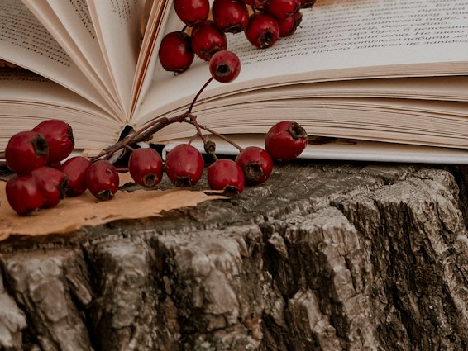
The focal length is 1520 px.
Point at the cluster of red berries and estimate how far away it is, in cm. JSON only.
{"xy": [219, 168], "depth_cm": 42.9}
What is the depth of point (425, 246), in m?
0.43
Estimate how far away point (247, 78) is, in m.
0.45
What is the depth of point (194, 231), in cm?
41.6
